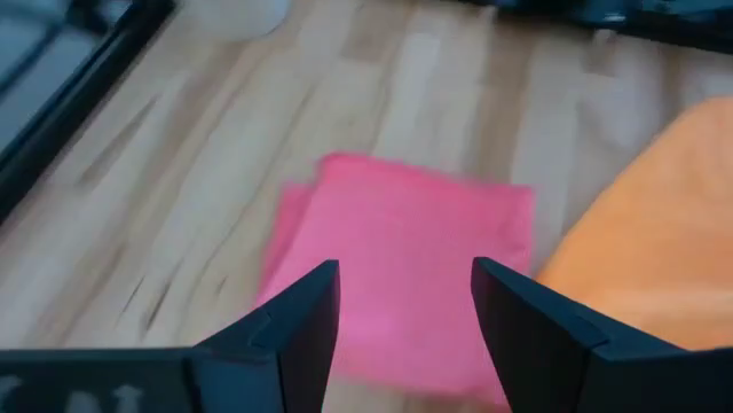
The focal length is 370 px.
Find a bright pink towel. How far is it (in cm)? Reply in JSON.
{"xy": [403, 221], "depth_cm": 27.0}
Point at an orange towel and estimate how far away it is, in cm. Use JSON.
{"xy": [639, 264], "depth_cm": 23.2}
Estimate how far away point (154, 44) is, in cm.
35.7
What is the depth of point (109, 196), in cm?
28.6
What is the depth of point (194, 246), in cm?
26.7
